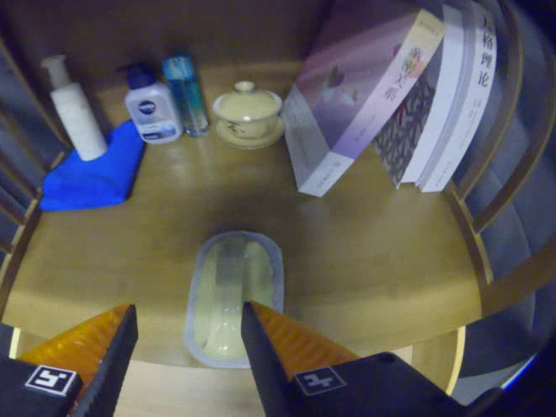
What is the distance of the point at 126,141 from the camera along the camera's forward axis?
314 millimetres

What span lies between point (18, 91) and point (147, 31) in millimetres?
202

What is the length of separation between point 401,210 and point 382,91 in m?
0.152

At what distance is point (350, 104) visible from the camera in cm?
21.2

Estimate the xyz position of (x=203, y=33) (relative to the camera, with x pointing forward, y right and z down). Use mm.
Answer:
(244, -68, -234)

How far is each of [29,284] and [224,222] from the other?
0.237 m

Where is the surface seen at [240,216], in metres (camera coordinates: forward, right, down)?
(0.269, -0.037, 0.009)

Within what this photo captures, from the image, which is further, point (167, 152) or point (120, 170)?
point (167, 152)

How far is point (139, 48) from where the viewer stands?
9.41 inches

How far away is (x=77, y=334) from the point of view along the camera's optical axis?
82 mm

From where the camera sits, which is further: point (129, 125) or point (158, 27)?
point (129, 125)

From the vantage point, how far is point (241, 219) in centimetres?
26.7

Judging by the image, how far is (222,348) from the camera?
16.9cm

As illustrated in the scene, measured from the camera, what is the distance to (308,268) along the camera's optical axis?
0.778 ft

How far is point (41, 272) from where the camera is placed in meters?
0.204

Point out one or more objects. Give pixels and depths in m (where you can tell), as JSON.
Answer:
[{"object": "wooden countertop", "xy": [373, 255], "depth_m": 0.246}, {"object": "translucent oval box", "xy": [230, 289]}, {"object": "blue cap", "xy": [139, 75], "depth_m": 0.243}, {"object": "white pump bottle", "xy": [74, 114], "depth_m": 0.252}, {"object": "teal bottle", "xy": [185, 93], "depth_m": 0.283}, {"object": "blue cloth", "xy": [95, 175], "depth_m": 0.269}]

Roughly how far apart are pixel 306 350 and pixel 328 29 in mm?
331
